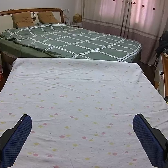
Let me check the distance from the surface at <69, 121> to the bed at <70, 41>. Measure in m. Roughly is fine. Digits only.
1.50
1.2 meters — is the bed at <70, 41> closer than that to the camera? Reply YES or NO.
NO.
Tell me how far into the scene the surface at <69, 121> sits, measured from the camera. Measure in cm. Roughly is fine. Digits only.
31
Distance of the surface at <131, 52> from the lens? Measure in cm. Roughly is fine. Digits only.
153
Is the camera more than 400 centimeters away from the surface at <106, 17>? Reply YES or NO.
NO.
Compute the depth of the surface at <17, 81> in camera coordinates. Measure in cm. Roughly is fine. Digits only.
42
